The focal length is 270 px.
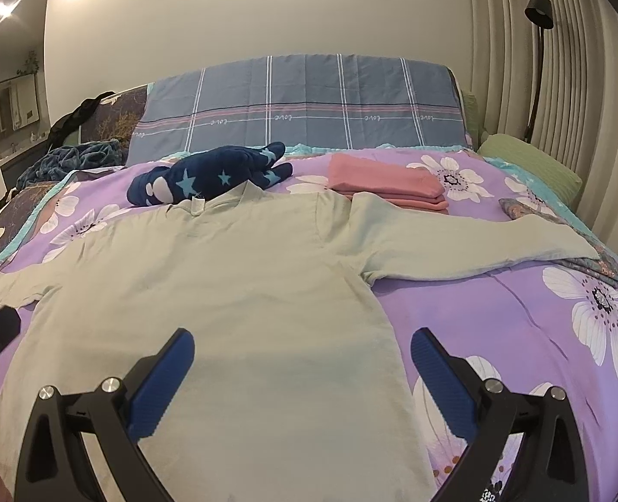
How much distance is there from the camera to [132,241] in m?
0.348

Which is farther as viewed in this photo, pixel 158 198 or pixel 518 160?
pixel 518 160

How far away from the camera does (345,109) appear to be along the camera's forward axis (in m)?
0.962

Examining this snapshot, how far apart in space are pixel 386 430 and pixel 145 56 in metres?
1.635

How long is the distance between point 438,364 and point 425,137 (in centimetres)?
110.7

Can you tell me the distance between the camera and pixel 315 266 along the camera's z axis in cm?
29.2

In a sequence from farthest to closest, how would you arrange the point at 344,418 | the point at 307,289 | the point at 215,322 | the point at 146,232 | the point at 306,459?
1. the point at 146,232
2. the point at 307,289
3. the point at 215,322
4. the point at 344,418
5. the point at 306,459

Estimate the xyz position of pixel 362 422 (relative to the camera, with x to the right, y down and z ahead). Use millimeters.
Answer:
(39, 121, 158)

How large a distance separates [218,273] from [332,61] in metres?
1.092

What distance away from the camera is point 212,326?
22.8 cm

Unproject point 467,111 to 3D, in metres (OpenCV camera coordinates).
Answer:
(0.793, -0.694, 1.016)

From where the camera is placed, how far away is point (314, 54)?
3.070ft

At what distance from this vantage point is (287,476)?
12.6cm

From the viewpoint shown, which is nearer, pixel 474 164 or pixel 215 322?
pixel 215 322

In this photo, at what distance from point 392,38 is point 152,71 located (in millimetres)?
1228

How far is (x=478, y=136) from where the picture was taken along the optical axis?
43.56 inches

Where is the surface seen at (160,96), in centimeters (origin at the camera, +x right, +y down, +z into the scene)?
(-65.8, -69.4, 90.4)

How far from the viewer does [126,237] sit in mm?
357

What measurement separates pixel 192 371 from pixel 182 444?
6.5cm

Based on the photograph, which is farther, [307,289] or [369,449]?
[307,289]

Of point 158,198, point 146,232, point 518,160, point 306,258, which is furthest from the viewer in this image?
point 518,160

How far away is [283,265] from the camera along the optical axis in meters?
0.298

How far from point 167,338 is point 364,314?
0.186m
